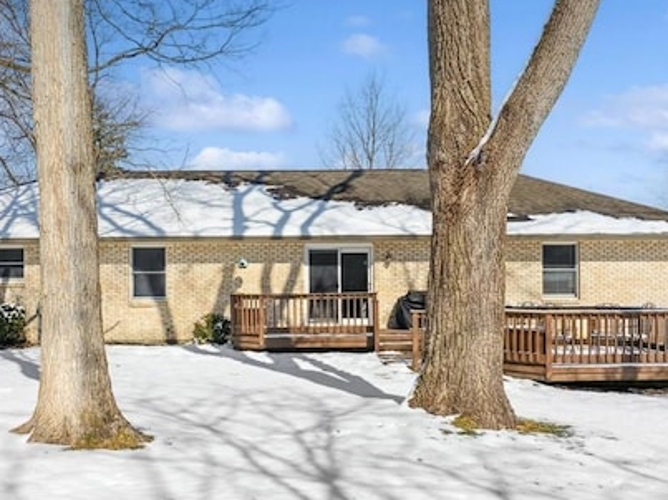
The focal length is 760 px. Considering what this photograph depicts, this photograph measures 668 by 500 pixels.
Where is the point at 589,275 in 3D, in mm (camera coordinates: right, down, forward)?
(5810, 583, 17637)

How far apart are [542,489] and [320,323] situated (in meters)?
10.1

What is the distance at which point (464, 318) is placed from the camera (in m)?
8.10

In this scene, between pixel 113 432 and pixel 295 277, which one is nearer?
pixel 113 432

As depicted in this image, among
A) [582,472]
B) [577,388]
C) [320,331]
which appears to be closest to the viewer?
[582,472]

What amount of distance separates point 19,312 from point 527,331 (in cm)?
1097

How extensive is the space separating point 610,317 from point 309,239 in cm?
693

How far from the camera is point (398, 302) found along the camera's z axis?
17.3 m

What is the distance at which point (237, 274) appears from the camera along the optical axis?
57.3 ft

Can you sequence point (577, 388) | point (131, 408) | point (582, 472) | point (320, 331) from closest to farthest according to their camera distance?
1. point (582, 472)
2. point (131, 408)
3. point (577, 388)
4. point (320, 331)

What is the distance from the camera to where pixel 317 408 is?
931 centimetres

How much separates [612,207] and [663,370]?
8.03m

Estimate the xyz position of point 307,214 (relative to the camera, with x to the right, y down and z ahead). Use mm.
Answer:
(-639, -852, 18164)

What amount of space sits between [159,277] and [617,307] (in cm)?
1009

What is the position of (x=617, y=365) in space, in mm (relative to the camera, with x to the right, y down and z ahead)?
(4356, 1771, 11956)

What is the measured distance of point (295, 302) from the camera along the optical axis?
1630 cm

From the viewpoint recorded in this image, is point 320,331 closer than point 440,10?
No

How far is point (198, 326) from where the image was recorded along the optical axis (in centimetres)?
1715

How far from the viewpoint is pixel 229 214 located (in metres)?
18.3

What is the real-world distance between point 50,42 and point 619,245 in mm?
14201

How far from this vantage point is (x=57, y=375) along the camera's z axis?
680cm

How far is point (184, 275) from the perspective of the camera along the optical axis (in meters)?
17.4

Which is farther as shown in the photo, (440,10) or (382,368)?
(382,368)
